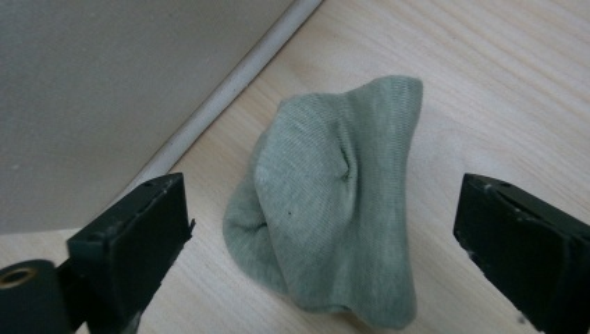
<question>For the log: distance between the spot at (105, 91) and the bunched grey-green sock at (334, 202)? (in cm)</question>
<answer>7.8 cm</answer>
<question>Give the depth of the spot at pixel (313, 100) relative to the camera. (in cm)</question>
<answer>9.2 cm</answer>
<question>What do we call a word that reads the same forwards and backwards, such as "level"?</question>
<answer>A word that reads the same in both directions is called a palindrome.</answer>
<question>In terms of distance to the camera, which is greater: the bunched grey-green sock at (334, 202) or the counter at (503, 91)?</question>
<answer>the counter</answer>
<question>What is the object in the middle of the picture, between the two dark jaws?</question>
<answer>It is a bunched-up piece of grey-green knit fabric, which looks like a sock.</answer>
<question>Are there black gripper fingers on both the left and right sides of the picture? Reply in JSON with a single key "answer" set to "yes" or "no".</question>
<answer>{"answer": "yes"}</answer>
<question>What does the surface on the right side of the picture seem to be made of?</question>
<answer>Light-coloured wood or wood-look laminate</answer>
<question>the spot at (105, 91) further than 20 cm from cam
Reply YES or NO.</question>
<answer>NO</answer>
